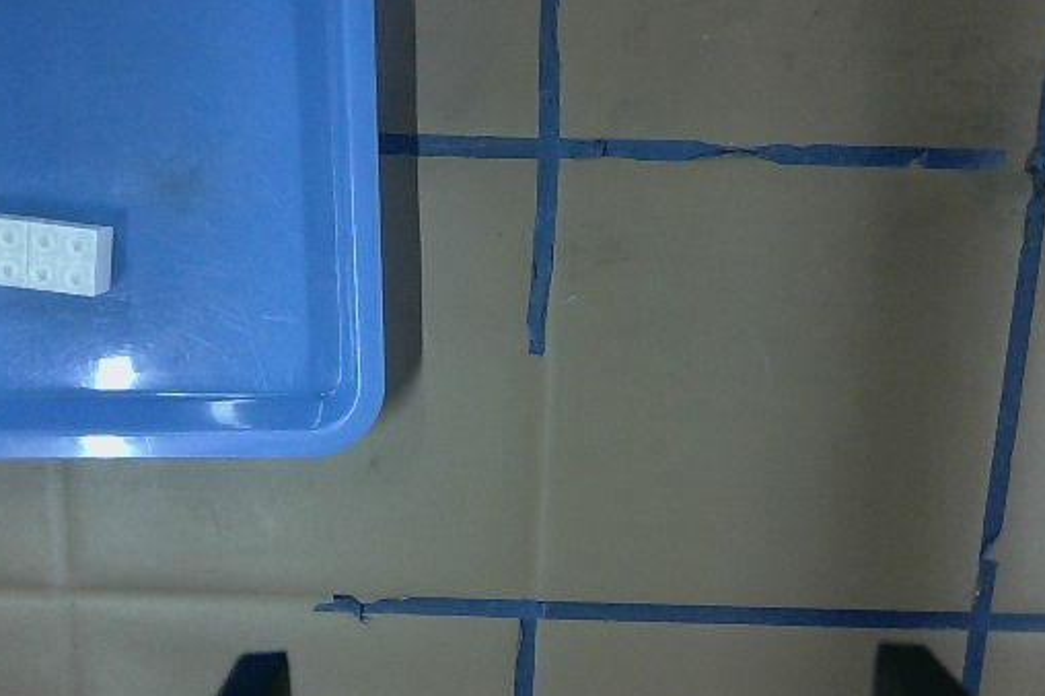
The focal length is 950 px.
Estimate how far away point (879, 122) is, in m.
0.46
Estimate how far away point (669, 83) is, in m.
0.45
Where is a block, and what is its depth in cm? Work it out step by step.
Location: (23, 252)
Opposite edges: (31, 287), (40, 218)
Span in the image = sqrt((40 - 31)^2 + (287 - 218)^2) = 70 px
Real span: about 3.3 cm
Distance from the camera = focal length * real span / span in the image = 950 * 3.3 / 70 = 44.8 cm
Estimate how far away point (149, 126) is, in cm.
45.7
